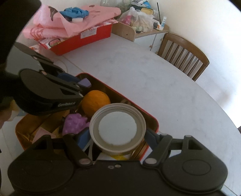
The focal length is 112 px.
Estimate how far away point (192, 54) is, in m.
0.74
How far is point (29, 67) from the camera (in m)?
0.09
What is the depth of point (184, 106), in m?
0.29
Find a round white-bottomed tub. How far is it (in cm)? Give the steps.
Location: (117, 129)
Endpoints: (100, 108), (136, 148)
Apparent span = √((136 - 100)² + (148 - 108)²) = 54 px
Real span ≈ 6.3 cm
Distance = focal length · real span / apparent span = 112 · 6.3 / 54 = 13.1 cm
